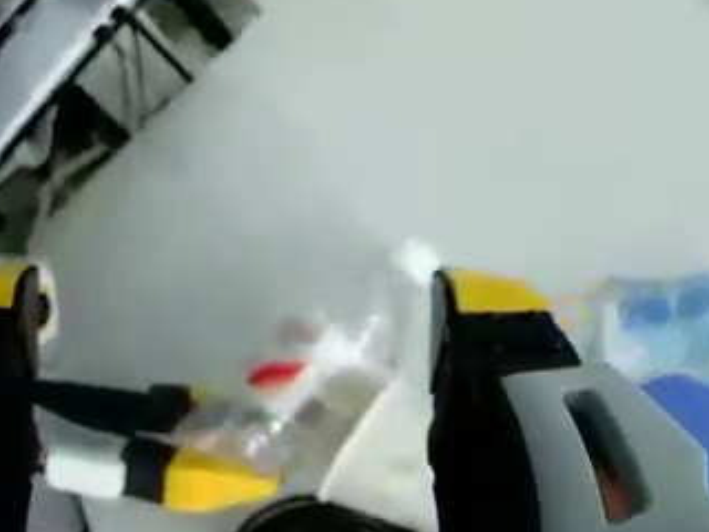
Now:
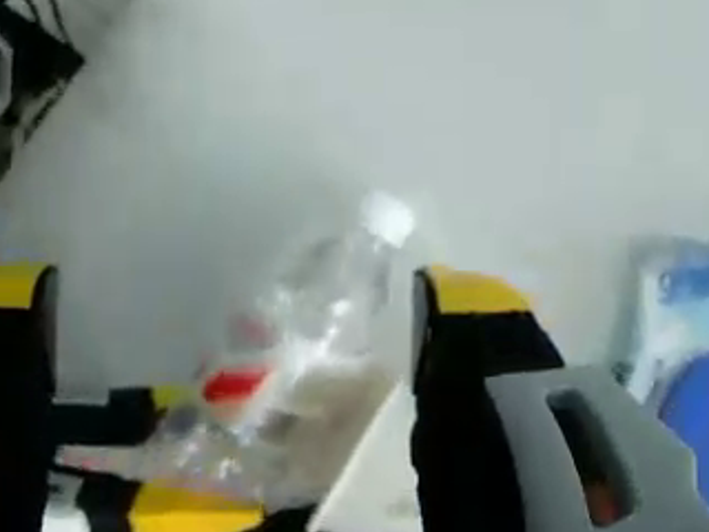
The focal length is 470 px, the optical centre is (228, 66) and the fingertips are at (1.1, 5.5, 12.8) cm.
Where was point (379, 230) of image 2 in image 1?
[406, 266]
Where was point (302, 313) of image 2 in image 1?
[341, 321]
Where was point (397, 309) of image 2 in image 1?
[416, 326]
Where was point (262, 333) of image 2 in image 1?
[307, 332]
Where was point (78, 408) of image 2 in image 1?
[120, 394]
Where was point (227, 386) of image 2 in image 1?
[271, 373]
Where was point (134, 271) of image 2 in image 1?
[178, 303]
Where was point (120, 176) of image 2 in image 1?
[170, 225]
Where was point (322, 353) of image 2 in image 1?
[356, 356]
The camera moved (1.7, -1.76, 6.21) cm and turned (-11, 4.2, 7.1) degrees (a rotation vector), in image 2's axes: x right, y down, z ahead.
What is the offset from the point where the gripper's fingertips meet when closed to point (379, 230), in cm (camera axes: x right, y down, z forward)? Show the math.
In image 1: (406, 266)
Lens distortion: too large to triangulate
Depth ≈ 20.4 cm
Right of the camera ≈ 7.1 cm
Down from the camera ≈ 7.7 cm
Offset = (right, down, depth) - fingertips = (7.1, 7.7, 20.4) - (1.1, 5.5, 12.8) = (6.0, 2.2, 7.6) cm
Would closing now pinch that exact spot? no
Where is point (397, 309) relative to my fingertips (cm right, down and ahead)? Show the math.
In image 1: (416, 326)
Lens distortion: too large to triangulate
Depth ≈ 18.5 cm
Right of the camera ≈ 7.8 cm
Down from the camera ≈ 11.1 cm
Offset = (right, down, depth) - fingertips = (7.8, 11.1, 18.5) - (1.1, 5.5, 12.8) = (6.7, 5.6, 5.7) cm
Would closing now pinch that exact spot? no
